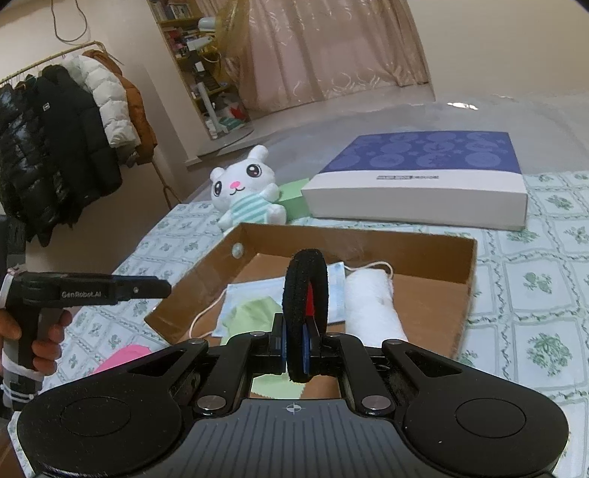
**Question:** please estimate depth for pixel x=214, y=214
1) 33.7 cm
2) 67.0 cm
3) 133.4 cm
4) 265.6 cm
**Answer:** 2

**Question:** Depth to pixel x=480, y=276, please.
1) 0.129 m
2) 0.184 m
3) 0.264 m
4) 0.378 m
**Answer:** 3

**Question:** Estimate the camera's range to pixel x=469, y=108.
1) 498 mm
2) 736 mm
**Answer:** 2

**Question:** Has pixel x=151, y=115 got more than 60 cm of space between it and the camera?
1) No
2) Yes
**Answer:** 2

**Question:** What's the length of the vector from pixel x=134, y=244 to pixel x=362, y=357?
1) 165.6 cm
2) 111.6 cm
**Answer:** 1

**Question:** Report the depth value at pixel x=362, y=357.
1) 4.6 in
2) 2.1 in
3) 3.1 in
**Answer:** 3

